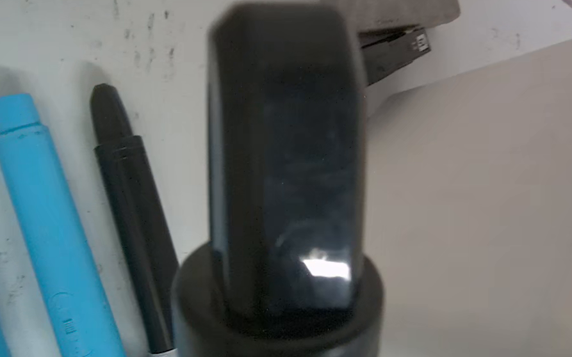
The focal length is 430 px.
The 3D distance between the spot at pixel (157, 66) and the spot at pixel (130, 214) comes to 108 mm.
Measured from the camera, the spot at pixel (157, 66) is 320 mm away.
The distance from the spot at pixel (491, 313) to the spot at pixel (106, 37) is 284 mm.
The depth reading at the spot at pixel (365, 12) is 388 mm.
